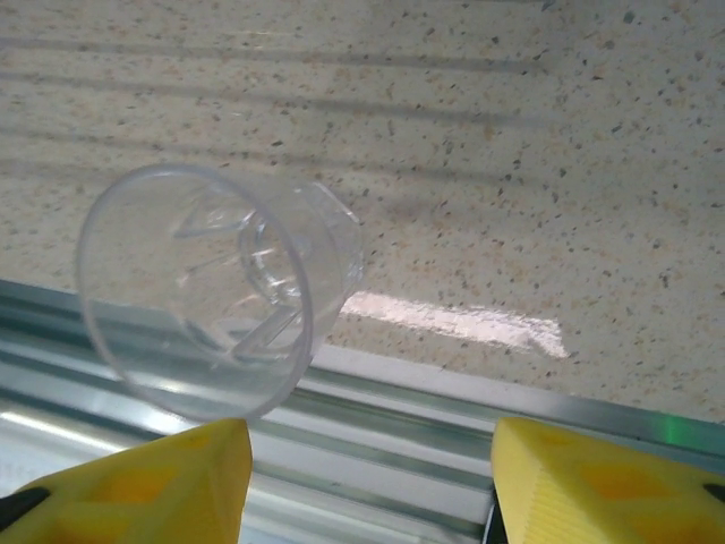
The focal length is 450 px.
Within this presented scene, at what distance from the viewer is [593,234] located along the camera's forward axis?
0.180 metres

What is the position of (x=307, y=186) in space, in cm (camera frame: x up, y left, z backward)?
(4.2, 2.7, -20.8)

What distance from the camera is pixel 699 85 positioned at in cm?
15.8

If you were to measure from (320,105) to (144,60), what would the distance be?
95mm

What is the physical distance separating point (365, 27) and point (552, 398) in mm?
182

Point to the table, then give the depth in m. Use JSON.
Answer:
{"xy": [544, 170], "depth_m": 0.179}

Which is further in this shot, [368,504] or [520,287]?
[368,504]

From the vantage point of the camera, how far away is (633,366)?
0.618 ft

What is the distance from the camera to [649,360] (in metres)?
0.186

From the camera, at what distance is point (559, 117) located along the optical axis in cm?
17.3

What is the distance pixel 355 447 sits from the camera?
0.237 meters

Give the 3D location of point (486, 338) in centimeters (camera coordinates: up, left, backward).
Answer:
(-2.8, -5.6, -20.3)

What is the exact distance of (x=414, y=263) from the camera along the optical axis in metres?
0.204

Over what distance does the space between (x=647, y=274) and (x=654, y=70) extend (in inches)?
3.04

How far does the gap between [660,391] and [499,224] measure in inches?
3.92

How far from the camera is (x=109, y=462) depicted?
0.071 metres

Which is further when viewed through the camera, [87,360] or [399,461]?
[87,360]

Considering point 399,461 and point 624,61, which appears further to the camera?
point 399,461
